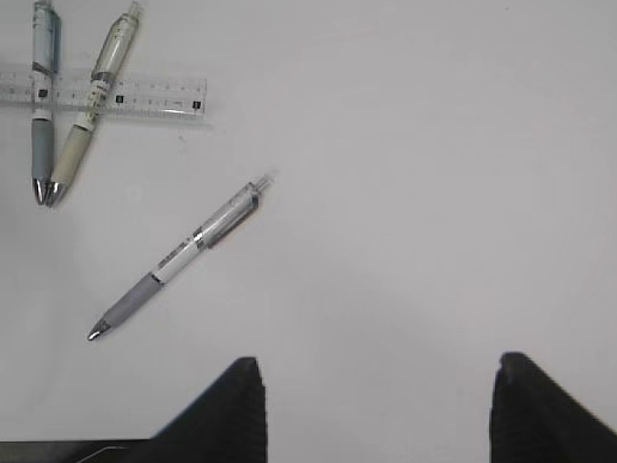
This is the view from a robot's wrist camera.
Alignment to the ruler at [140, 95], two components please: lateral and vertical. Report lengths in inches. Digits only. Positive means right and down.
-5.8, -0.2

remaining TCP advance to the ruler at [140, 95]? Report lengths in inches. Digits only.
11.8

